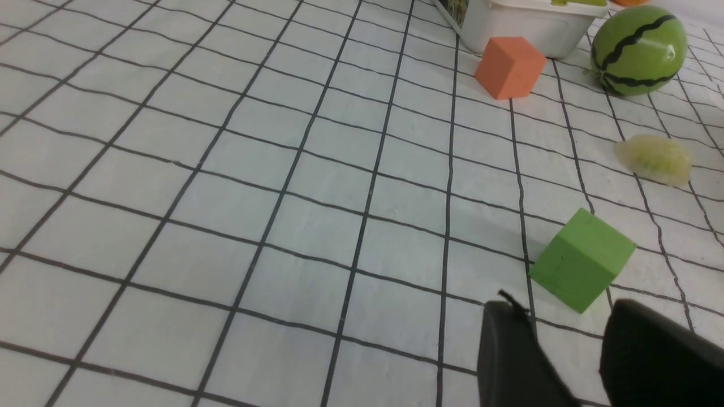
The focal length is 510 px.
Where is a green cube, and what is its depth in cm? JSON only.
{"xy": [582, 273], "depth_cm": 26.2}
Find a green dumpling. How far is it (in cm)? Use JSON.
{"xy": [655, 160], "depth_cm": 38.2}
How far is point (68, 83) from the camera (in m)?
0.310
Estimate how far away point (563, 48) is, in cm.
48.7
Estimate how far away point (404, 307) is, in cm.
25.1
